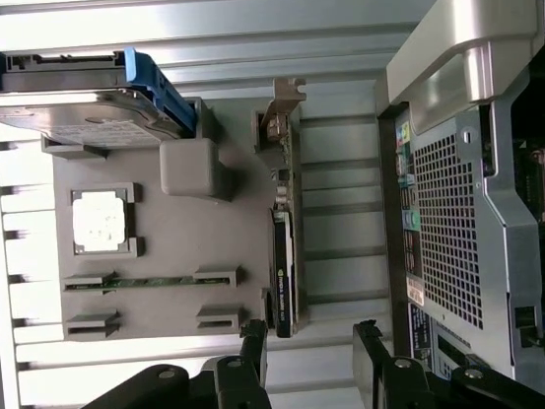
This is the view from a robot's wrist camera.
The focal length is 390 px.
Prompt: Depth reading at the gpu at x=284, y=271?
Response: About 26.6cm from the camera.

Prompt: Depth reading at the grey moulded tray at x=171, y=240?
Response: About 34.6cm from the camera.

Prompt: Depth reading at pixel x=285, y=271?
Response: About 26.6cm from the camera.

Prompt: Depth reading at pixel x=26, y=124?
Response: About 24.2cm from the camera.

